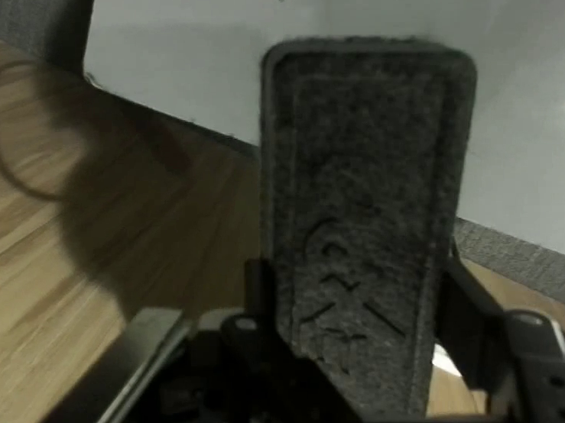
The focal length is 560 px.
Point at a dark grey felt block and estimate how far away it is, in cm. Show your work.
Position in the image: (365, 136)
Edge pixels: (260, 215), (452, 233)
Span in the image = √((452 - 260)² + (233 - 215)²) = 193 px
True span ≈ 5.3 cm
Distance from the camera = focal length × true span / span in the image = 560 × 5.3 / 193 = 15.4 cm
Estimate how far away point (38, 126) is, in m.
0.879
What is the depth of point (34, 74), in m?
1.089
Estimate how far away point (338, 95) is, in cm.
14.4
